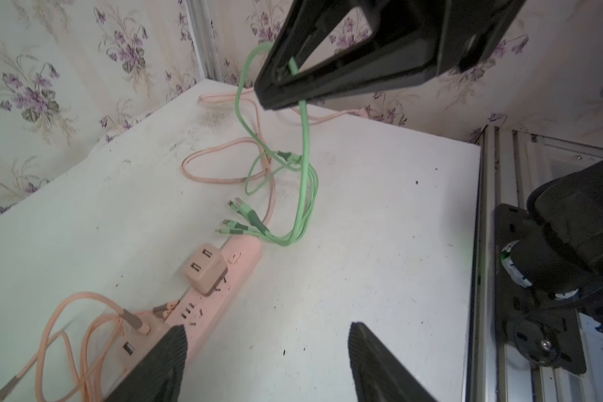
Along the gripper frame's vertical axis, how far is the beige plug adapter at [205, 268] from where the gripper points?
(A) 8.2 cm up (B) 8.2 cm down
B
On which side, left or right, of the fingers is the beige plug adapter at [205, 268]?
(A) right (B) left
B
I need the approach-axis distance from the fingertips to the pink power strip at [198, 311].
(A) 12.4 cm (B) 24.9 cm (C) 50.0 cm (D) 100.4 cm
A
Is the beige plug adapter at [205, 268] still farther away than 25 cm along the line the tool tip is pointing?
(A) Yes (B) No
B
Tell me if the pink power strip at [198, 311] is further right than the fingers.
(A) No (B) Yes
A
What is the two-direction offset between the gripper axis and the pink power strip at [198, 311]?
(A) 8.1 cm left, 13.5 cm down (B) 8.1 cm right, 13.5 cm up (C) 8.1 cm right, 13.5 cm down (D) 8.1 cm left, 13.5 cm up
A
